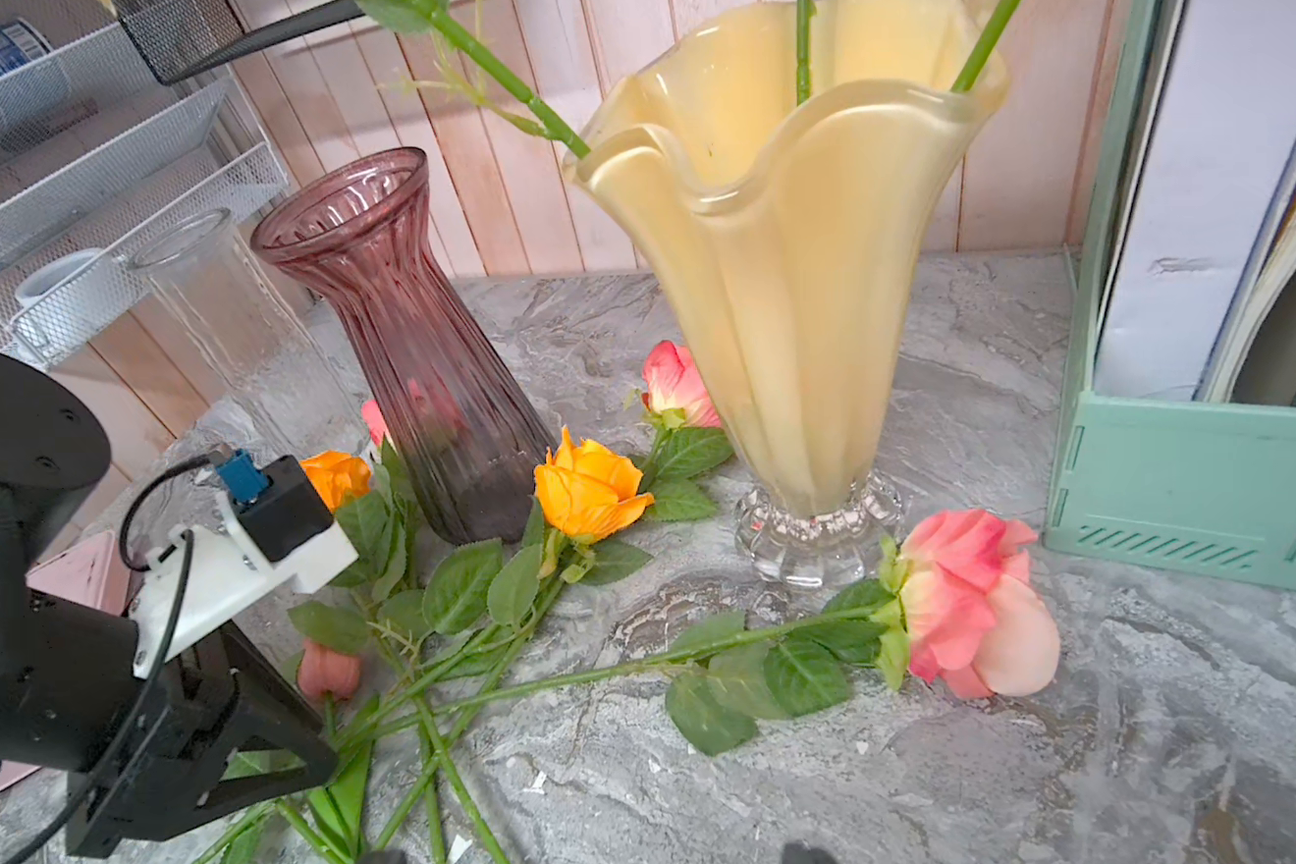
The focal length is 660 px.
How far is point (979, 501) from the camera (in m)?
0.360
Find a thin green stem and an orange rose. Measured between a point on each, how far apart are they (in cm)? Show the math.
Thin green stem: pixel (489, 840), depth ≈ 32.0 cm
Orange rose: pixel (593, 505), depth ≈ 38.9 cm
Gap in the image plane ≈ 16.0 cm
Depth gap = 38.9 − 32.0 = 6.9 cm
Total distance = √(gap in the image plane² + depth gap²) = √(16.0² + 6.9²) = 17.4 cm
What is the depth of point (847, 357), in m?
0.254
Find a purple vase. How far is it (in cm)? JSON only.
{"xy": [345, 239], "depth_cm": 31.0}
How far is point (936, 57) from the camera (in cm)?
22.1
